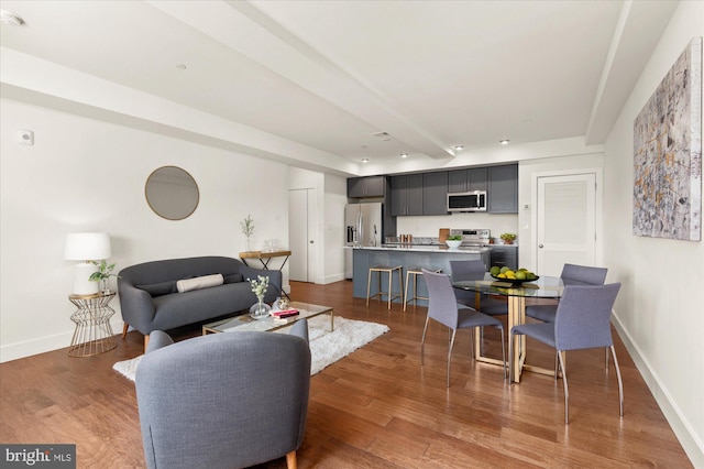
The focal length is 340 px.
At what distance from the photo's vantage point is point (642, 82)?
283cm

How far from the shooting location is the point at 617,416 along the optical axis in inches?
86.6

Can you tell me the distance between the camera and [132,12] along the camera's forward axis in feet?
7.57

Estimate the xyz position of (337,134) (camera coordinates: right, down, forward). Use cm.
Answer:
(-23, -156, 526)

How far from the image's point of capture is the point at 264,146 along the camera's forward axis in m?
5.12

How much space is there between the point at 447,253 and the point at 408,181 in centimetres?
288

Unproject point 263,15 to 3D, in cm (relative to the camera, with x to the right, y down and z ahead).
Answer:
(-60, -147, 226)

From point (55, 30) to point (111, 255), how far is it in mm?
2178

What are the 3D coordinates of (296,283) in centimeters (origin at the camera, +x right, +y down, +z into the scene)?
(-125, 110, 753)

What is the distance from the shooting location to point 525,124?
479 cm

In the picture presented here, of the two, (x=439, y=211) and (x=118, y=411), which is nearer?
(x=118, y=411)

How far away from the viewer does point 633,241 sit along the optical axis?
126 inches

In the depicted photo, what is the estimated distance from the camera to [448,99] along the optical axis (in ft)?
12.6

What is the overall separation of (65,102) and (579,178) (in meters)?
6.81

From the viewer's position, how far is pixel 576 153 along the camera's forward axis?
5.39 metres

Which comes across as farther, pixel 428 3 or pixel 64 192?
pixel 64 192

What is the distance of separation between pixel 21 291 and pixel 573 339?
15.9 ft

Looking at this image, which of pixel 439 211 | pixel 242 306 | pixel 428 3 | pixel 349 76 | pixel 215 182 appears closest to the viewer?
pixel 428 3

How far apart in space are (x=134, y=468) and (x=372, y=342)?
2.29 metres

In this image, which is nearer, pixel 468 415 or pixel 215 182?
pixel 468 415

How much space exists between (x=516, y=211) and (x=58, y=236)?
670 centimetres

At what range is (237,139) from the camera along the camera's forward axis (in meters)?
4.71

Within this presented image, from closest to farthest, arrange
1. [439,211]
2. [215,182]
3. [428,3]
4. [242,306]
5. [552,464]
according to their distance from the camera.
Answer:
[552,464] < [428,3] < [242,306] < [215,182] < [439,211]
